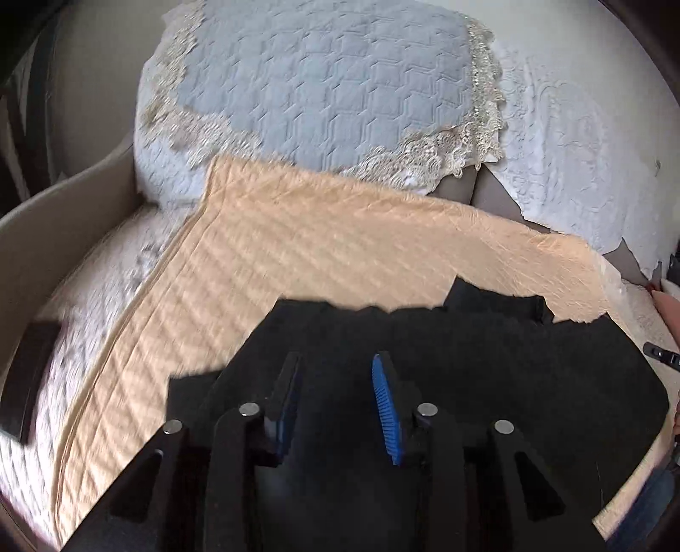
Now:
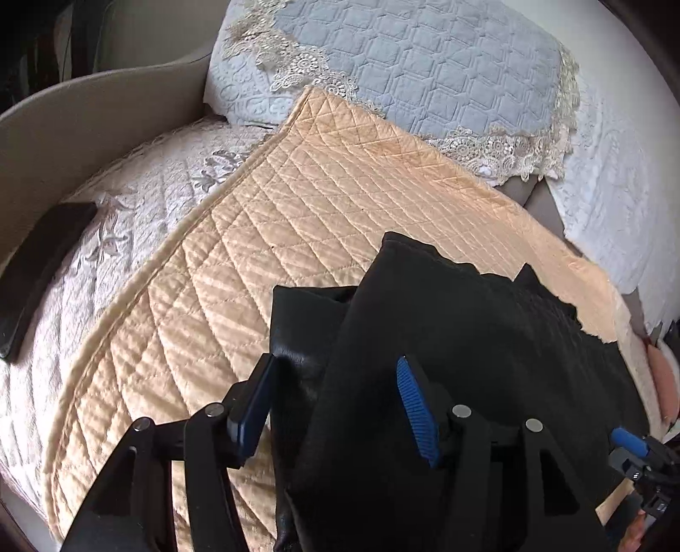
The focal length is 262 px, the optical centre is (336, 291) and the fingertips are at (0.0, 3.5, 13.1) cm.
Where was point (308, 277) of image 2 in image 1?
[200, 361]
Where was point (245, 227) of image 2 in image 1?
[156, 324]
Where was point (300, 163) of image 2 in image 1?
[210, 242]
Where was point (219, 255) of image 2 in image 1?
[137, 356]
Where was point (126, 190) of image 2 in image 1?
[80, 300]
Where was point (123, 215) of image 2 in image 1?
[79, 326]
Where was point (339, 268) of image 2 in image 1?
[228, 347]
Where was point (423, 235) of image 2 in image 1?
[329, 283]
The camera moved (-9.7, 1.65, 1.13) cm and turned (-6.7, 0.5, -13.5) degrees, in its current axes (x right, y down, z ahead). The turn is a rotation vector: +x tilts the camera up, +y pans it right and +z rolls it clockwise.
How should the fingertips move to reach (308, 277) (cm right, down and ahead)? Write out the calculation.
Match in image 1: (200, 361)
Lens distortion: too large to triangulate
Estimated depth ≈ 17.2 cm
Right of the camera = (x - centre x) · depth / focal length = (308 - 336) · 17.2 / 262 = -1.8 cm
Down from the camera = (y - centre y) · depth / focal length = (277 - 291) · 17.2 / 262 = -0.9 cm
Offset = (right, down, depth) - fingertips = (-1.8, -0.9, 17.2) - (0.0, 3.5, 13.1) = (-1.8, -4.4, 4.1) cm
Between the fingers? no
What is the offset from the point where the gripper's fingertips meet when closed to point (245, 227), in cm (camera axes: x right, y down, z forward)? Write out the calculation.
Match in image 1: (156, 324)
Lens distortion: too large to triangulate
Estimated depth ≈ 18.1 cm
Right of the camera ≈ -6.7 cm
Down from the camera ≈ -4.7 cm
Offset = (right, down, depth) - fingertips = (-6.7, -4.7, 18.1) - (0.0, 3.5, 13.1) = (-6.7, -8.2, 5.0) cm
Between the fingers? no
